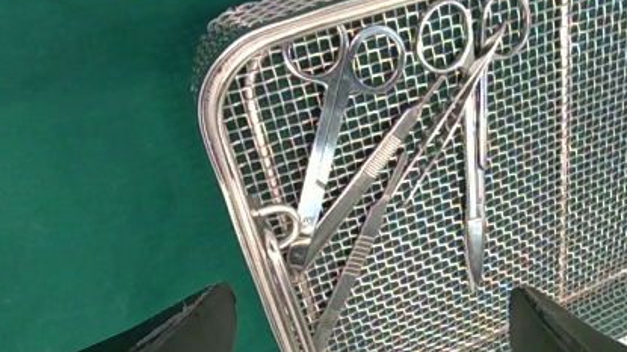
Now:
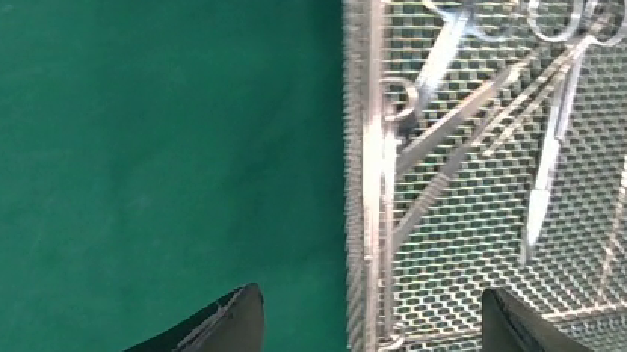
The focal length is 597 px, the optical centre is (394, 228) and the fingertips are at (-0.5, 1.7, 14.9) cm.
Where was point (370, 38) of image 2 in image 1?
[232, 170]
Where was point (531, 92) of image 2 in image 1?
[439, 126]
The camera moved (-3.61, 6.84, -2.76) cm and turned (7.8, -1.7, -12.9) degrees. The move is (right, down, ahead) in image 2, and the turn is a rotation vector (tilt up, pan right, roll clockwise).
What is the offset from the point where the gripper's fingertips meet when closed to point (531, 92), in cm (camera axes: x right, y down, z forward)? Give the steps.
Same point in image 1: (439, 126)
Lens distortion: small
Corrected for the turn = (439, 126) rotated by (-7.8, 1.7, 12.9) degrees = (468, 222)
Parallax in y = 222 − 92 = 130 px
Pixels from centre = 222 − 228 = -6 px
Depth = (focal length × move down − pixels from centre × move ahead) ÷ parallax = (597 × 6.84 − (-6) × (-2.76)) ÷ 130 = (4083.48 − 16.56) ÷ 130 = 4066.92 ÷ 130 = 31.3 cm
Right of the camera = (x − centre x) × depth ÷ focal length = (531 − 394) × 31.3 ÷ 597 = 7.2 cm
Down from the camera = (y − centre y) × depth ÷ focal length = (92 − 228) × 31.3 ÷ 597 = -7.1 cm
Offset = (right, down, depth) − fingertips = (7.2, -7.1, 31.3) − (-0.5, 1.7, 14.9) = (7.7, -8.8, 16.4) cm
Would closing now pinch that exact spot? no
